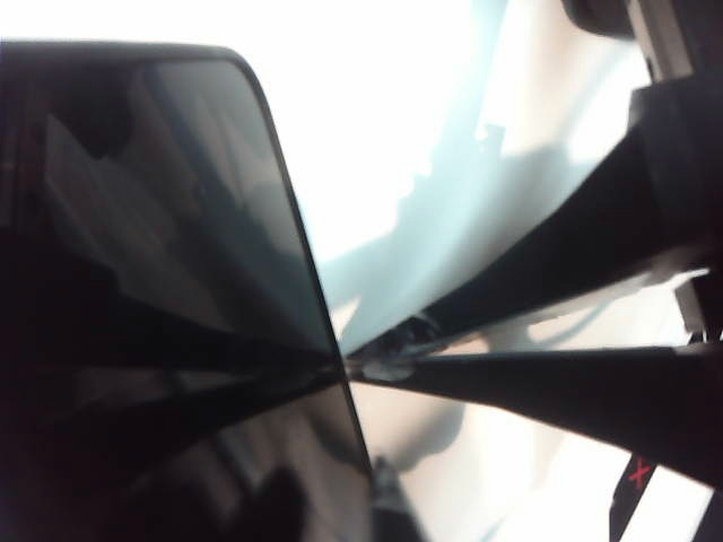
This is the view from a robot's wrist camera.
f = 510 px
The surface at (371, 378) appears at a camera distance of 138 mm.
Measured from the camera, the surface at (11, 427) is 96 mm away.
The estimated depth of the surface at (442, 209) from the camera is 149 mm.
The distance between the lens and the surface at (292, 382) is 130 mm.
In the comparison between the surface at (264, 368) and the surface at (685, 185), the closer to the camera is the surface at (685, 185).
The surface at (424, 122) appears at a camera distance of 139 mm.
